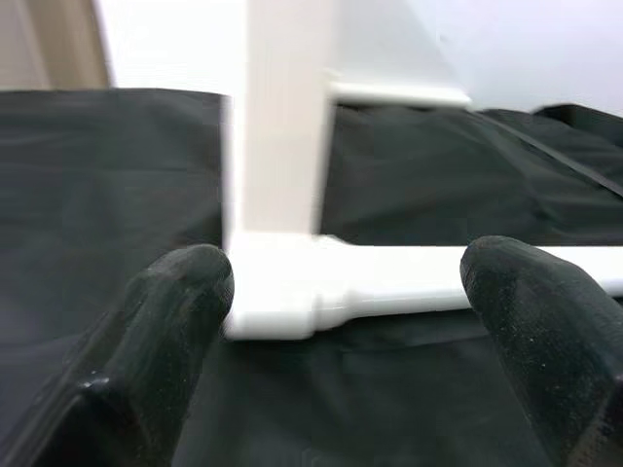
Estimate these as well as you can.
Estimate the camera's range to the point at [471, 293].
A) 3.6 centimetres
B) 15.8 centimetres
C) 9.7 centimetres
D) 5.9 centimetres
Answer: C)
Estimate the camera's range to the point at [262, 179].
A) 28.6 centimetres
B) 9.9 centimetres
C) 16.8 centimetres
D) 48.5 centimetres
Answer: C)
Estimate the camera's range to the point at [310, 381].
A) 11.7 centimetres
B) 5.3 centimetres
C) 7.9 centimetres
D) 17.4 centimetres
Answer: D)
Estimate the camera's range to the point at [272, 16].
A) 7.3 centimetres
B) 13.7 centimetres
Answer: B)
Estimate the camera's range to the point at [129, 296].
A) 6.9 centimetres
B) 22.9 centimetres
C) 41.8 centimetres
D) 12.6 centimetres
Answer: A)
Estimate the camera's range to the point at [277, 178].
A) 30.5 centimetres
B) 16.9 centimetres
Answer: B)
